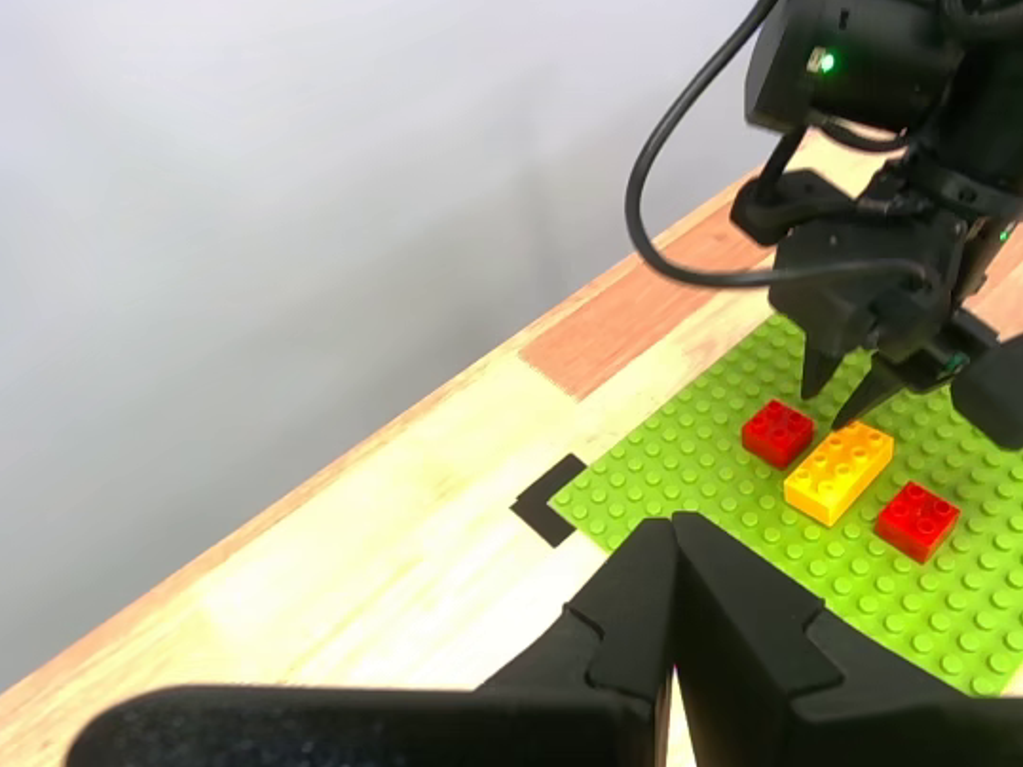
* **the yellow brick measured width (cm):** 3.5
